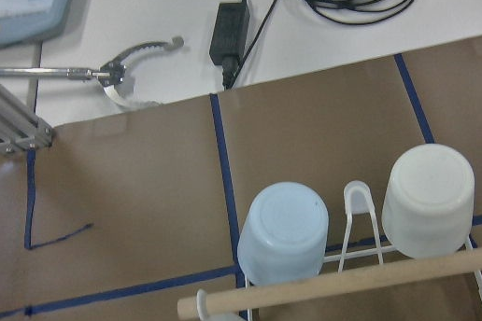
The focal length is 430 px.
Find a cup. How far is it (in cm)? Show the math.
Location: (429, 201)
Opposite edges: (385, 198), (472, 203)
Size in pixels = √((472 − 385)² + (203 − 198)²) = 87 px
Actual size ≈ 6.9 cm
Depth = focal length × actual size ÷ size in pixels = 430 × 6.9 ÷ 87 = 34.1 cm
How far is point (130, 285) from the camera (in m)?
0.468
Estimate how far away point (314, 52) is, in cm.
65.7
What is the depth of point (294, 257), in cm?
31.0
